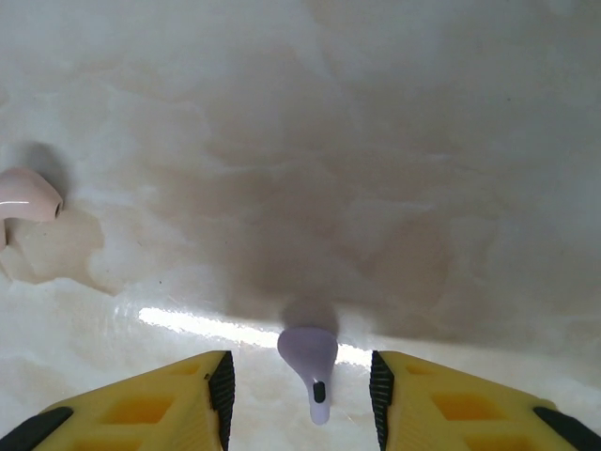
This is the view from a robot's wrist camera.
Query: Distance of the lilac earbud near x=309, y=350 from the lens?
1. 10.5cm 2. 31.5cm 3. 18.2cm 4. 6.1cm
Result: 1
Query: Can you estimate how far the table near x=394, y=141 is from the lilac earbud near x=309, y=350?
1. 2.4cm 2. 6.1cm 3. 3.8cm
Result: 2
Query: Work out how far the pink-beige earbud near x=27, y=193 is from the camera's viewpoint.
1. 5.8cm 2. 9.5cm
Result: 2
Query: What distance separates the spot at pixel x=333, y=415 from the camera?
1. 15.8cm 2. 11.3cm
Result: 2
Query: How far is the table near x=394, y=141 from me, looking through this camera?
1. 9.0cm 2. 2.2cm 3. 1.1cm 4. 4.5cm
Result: 1
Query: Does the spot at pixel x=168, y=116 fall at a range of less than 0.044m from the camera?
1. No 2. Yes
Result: 1
